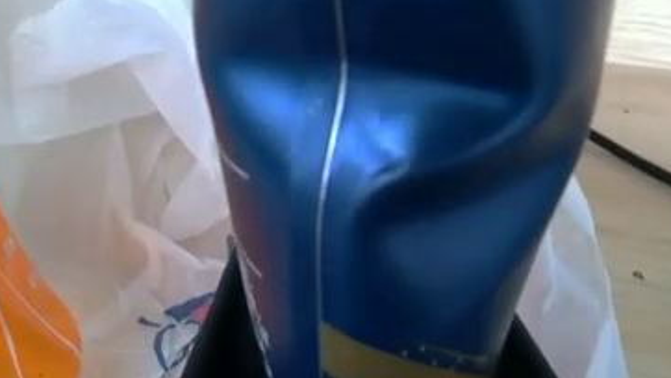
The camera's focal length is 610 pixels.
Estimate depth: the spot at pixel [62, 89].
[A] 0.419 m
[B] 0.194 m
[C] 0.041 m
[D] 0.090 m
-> [B]
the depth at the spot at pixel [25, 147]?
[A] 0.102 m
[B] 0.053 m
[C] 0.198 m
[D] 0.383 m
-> [C]
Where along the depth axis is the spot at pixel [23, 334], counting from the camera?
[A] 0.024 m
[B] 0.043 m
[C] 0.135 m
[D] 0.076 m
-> [C]
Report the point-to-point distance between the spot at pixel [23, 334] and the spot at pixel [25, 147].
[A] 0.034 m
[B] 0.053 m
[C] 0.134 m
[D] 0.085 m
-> [D]
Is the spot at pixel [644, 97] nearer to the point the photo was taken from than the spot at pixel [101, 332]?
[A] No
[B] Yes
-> [A]
